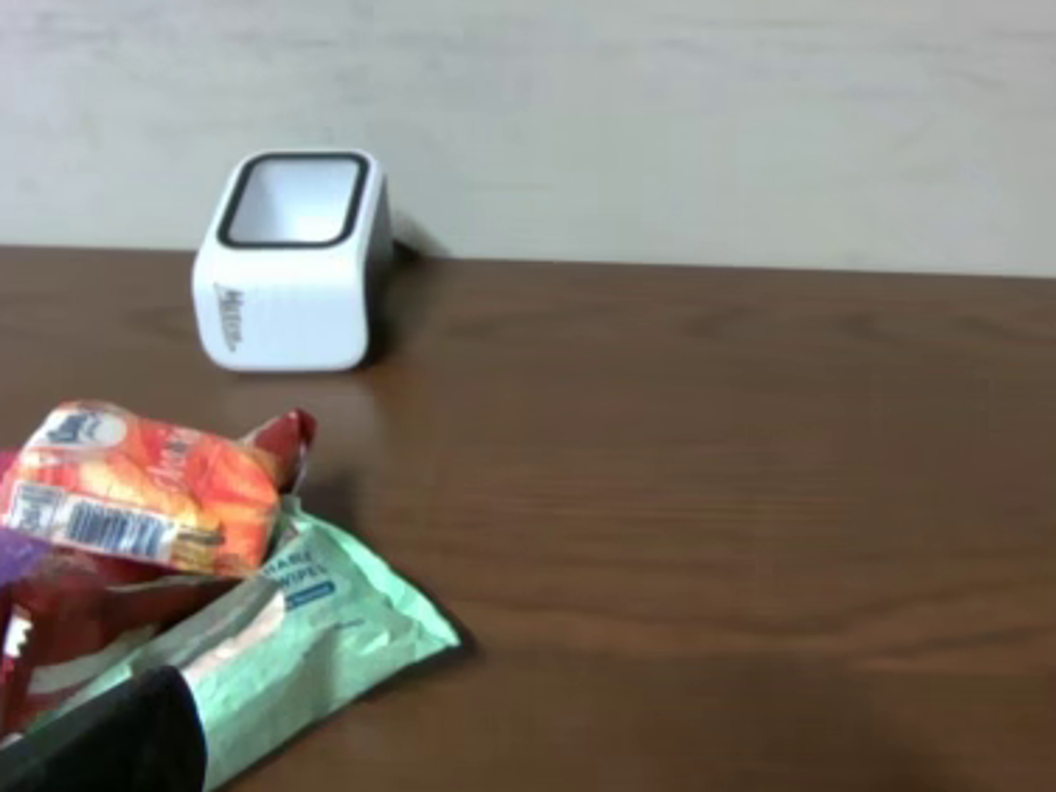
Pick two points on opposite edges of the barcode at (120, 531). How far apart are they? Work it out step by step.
Real size ~ 2.6 cm
Endpoints: (68, 521), (162, 540)
Size in pixels = sqrt((162 - 68)**2 + (540 - 521)**2) = 96 px
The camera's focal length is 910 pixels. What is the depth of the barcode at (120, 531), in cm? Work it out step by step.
Distance from the camera = focal length * real size / size in pixels = 910 * 2.6 / 96 = 24.6 cm
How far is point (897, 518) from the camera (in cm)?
37.9
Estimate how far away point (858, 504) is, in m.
0.389
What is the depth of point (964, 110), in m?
0.545
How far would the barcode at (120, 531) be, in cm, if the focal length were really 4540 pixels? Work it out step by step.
Distance from the camera = focal length * real size / size in pixels = 4540 * 2.6 / 96 = 123.0 cm
